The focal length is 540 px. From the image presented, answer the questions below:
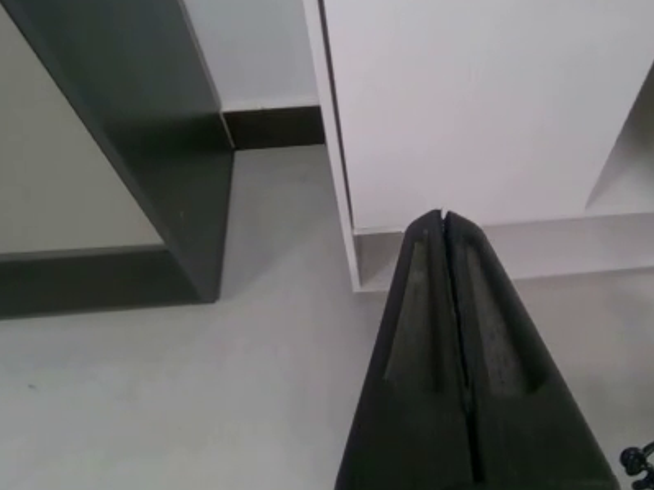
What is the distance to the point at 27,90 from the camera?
382 mm

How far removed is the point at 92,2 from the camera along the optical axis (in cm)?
41.5

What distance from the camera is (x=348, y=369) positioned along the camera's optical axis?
582 millimetres

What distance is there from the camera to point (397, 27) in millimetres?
334

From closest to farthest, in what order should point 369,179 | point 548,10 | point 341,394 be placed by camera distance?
1. point 548,10
2. point 369,179
3. point 341,394

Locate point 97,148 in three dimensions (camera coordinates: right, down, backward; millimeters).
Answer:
(-168, -72, -426)

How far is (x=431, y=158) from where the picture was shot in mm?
433

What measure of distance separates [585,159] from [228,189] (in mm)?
458

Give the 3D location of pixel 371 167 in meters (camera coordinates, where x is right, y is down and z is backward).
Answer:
(0.038, -0.064, -0.445)

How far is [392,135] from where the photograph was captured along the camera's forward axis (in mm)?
413

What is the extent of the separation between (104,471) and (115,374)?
100 mm

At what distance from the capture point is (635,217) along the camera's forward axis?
0.607m

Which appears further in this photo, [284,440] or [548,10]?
[284,440]

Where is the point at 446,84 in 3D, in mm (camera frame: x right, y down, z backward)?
(84, -113, -370)

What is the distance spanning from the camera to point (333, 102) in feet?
1.281

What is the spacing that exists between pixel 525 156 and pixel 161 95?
34.2 centimetres

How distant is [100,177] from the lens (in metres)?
0.454

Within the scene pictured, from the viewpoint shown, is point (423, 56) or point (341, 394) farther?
point (341, 394)

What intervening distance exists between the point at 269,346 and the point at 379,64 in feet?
1.167

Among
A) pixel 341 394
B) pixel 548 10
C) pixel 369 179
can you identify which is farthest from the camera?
pixel 341 394

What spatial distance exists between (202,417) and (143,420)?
0.200ft

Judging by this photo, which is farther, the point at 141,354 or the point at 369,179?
the point at 141,354

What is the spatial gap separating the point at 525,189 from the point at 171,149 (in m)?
0.339
